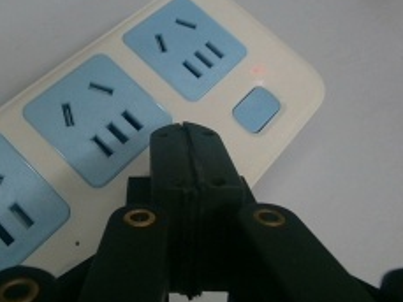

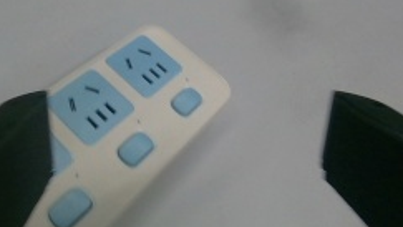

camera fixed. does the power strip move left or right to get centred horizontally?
right
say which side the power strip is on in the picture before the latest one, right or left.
left
